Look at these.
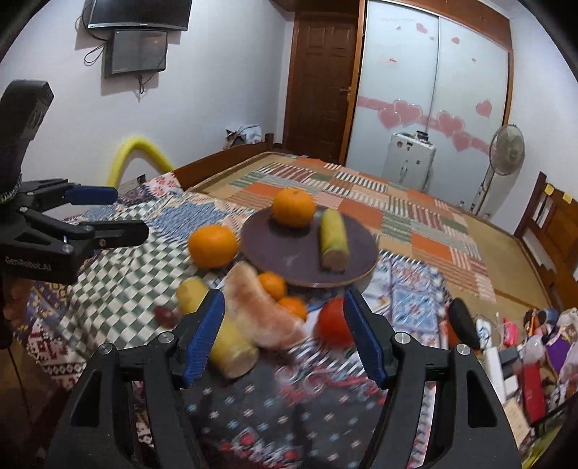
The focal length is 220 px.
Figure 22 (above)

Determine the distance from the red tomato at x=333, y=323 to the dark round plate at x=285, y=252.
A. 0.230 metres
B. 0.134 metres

B.

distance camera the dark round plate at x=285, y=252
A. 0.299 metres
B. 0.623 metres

A.

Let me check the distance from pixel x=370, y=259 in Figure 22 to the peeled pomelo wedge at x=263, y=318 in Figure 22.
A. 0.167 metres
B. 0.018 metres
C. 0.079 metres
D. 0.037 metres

A.

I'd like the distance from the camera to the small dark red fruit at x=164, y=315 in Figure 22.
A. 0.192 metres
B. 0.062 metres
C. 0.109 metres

A.

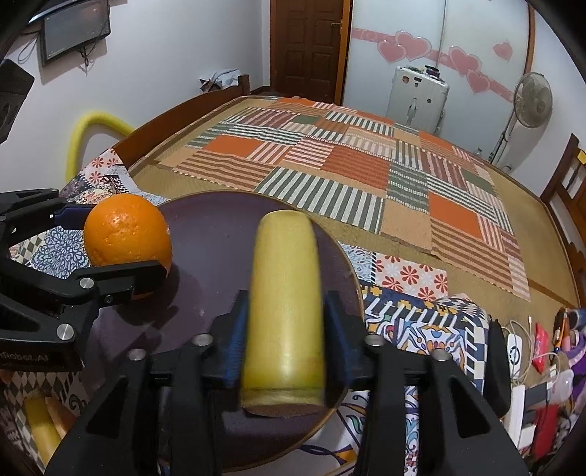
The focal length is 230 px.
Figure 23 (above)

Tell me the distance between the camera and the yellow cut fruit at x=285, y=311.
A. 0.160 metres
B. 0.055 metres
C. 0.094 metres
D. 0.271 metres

C.

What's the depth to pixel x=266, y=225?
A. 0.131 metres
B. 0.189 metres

A.

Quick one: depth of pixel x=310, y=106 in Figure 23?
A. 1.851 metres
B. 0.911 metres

B.

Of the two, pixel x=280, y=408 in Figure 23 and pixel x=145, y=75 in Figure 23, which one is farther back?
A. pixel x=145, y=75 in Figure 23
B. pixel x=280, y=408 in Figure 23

A.

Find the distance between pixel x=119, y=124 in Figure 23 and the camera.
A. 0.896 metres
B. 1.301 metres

A.

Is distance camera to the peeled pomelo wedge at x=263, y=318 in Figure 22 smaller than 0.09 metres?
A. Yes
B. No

B.

